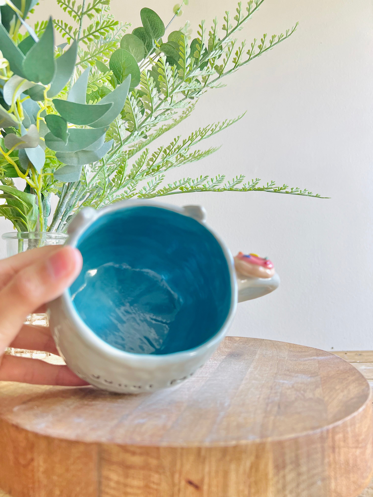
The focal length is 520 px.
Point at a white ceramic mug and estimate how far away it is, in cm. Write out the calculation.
Location: (147, 296)
Edge pixels: (74, 371), (211, 230)
Apparent size = sqrt((211 - 74)^2 + (371 - 230)^2) = 197 px
True size ≈ 12.3 cm
Distance = focal length * true size / apparent size = 520 * 12.3 / 197 = 32.5 cm
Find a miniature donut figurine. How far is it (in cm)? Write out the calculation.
Location: (253, 266)
Edge pixels: (234, 260), (274, 271)
Apparent size = sqrt((274 - 234)^2 + (271 - 260)^2) = 41 px
True size ≈ 2.4 cm
Distance = focal length * true size / apparent size = 520 * 2.4 / 41 = 30.4 cm
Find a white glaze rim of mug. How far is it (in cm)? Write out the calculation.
Location: (135, 356)
Edge pixels: (74, 229), (210, 347)
Apparent size = sqrt((210 - 74)^2 + (347 - 229)^2) = 180 px
True size ≈ 9.4 cm
Distance = focal length * true size / apparent size = 520 * 9.4 / 180 = 27.2 cm
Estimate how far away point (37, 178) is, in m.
0.367
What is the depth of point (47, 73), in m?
0.291
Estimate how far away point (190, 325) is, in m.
0.329
